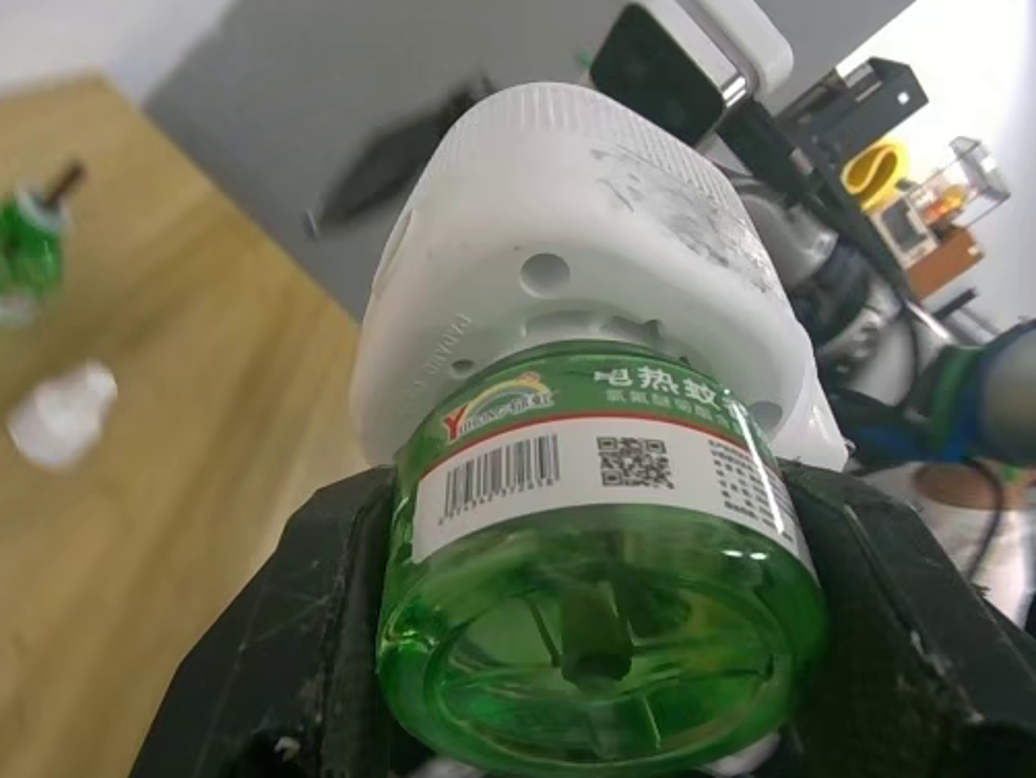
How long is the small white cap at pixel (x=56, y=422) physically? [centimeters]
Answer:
4.9 cm end to end.
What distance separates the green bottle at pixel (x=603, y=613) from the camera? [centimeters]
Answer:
6.8 cm from the camera.
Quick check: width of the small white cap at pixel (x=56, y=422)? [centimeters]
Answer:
It's about 3.0 cm across.
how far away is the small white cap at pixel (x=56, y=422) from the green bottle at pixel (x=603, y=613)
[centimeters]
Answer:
That's roughly 31.9 cm.
